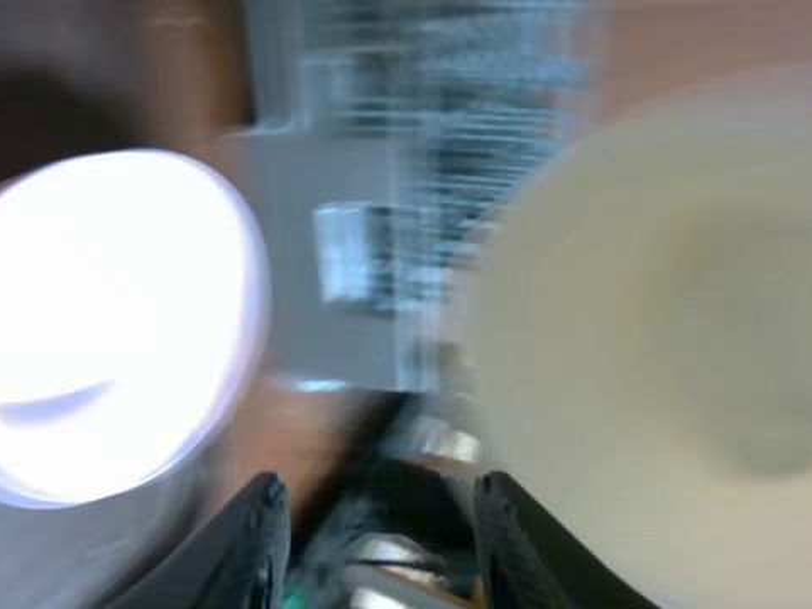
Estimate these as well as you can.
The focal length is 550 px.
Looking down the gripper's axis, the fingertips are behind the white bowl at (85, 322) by 12.5 cm.
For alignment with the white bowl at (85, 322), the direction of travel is left.
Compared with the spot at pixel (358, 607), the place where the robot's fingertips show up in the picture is higher.
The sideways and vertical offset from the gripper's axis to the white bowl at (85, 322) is 11.7 cm left and 3.1 cm down.
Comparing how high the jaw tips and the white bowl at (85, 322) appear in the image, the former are lower.
